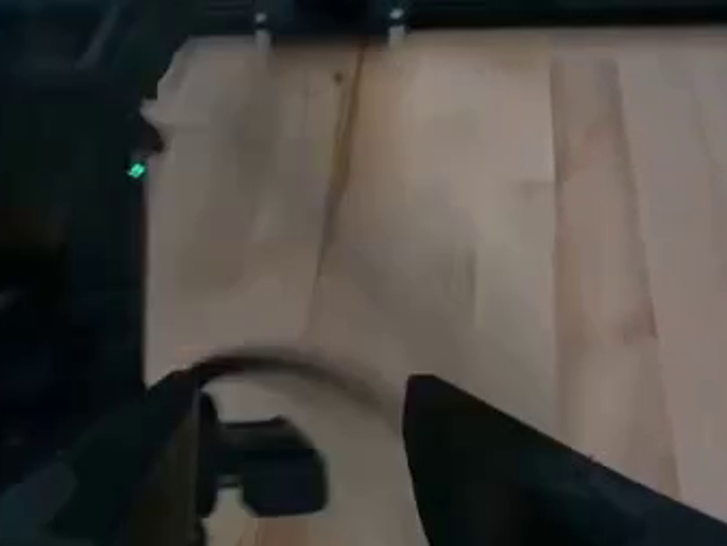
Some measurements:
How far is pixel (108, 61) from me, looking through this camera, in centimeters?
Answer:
Its depth is about 19.0 cm.
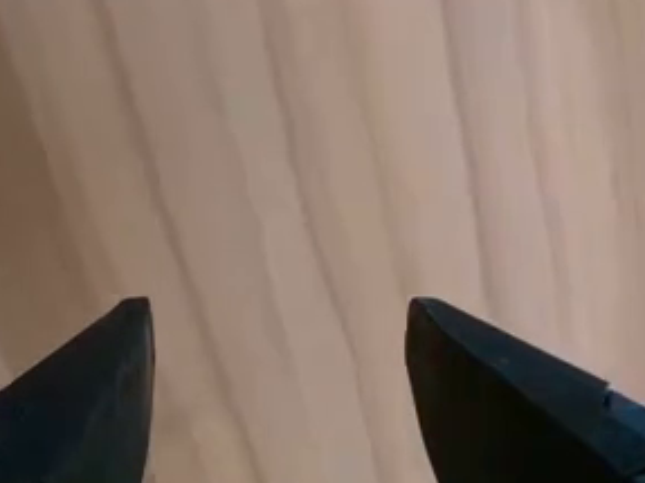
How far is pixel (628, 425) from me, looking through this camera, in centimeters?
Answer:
Its depth is about 7.2 cm.
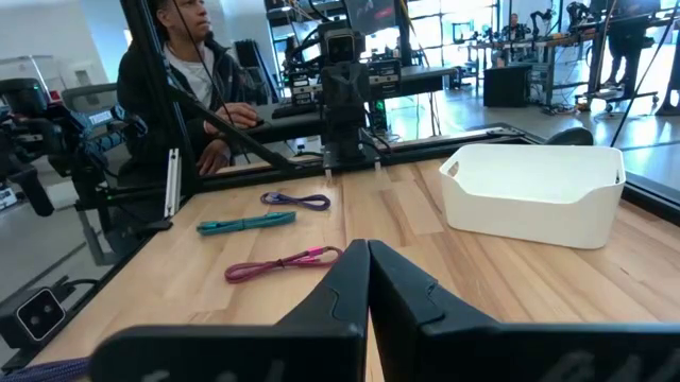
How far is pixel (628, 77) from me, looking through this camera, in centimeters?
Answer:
Its depth is about 341.4 cm.
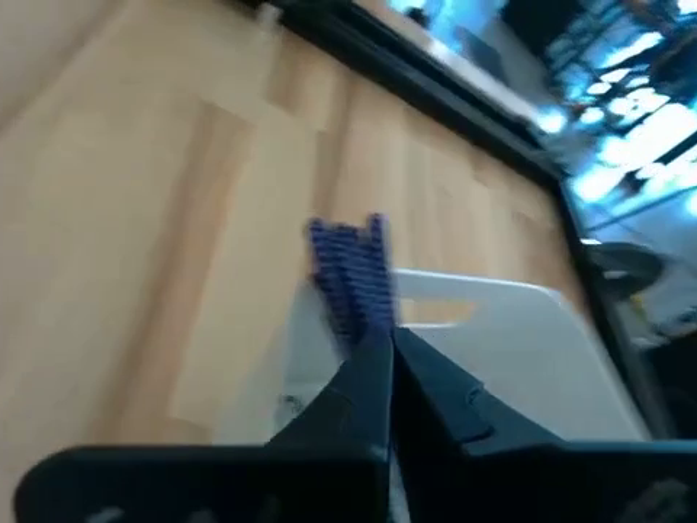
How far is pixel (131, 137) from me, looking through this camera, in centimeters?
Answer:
Its depth is about 22.3 cm.
